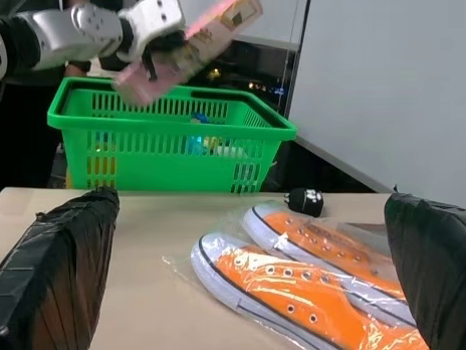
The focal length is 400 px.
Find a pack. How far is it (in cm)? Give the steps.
Location: (195, 41)
Edge pixels: (123, 98), (260, 0)
Apparent span = sqrt((260 - 123)**2 + (98 - 0)**2) = 168 px
Actual span ~ 21.2 cm
Distance = focal length * actual span / apparent span = 400 * 21.2 / 168 = 50.5 cm
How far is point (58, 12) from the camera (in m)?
0.40
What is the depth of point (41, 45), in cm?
38.2
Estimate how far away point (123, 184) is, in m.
0.66
